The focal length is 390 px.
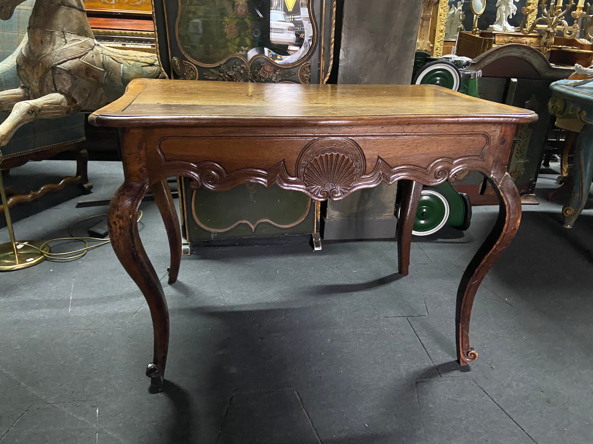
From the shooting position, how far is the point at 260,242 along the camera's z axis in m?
2.23

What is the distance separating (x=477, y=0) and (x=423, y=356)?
14.0ft

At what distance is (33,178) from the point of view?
3.02 m

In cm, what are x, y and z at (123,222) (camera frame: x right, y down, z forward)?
(-46, 0, 104)

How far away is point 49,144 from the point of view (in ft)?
8.17

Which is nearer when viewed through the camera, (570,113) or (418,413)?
(418,413)

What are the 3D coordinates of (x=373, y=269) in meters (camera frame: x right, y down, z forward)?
(0.40, 0.25, 2.01)

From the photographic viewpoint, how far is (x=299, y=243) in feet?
7.43

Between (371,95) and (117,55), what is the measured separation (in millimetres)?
1679

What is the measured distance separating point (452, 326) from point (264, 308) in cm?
79

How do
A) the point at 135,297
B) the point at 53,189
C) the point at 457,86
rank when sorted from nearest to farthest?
1. the point at 135,297
2. the point at 457,86
3. the point at 53,189

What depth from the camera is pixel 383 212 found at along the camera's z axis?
89.8 inches

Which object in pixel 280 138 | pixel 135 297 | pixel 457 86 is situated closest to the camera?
pixel 280 138

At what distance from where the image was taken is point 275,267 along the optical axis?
6.64 ft

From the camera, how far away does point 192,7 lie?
5.49 ft

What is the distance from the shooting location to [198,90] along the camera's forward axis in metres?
1.38

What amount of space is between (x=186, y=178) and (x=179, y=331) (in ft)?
2.88

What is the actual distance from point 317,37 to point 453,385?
156 cm

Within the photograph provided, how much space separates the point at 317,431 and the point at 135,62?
2.22 m

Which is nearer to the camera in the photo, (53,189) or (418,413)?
(418,413)

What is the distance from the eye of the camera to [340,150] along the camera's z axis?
1092 millimetres

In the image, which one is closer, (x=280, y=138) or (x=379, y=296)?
(x=280, y=138)

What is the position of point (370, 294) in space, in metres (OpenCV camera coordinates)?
(0.35, 0.34, 1.82)
